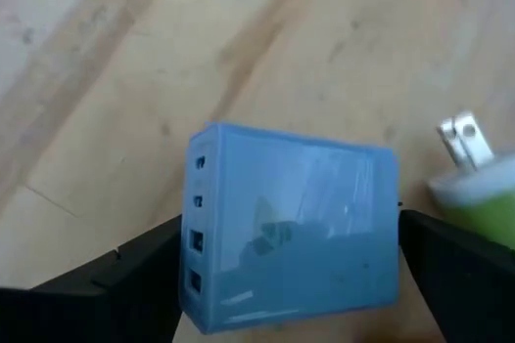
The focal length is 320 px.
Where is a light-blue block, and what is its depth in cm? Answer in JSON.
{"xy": [290, 253], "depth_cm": 7.6}
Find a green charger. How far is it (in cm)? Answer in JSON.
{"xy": [503, 199], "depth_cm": 8.3}
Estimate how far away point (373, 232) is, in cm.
8.5
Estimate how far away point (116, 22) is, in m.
0.113
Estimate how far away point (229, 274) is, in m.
0.071
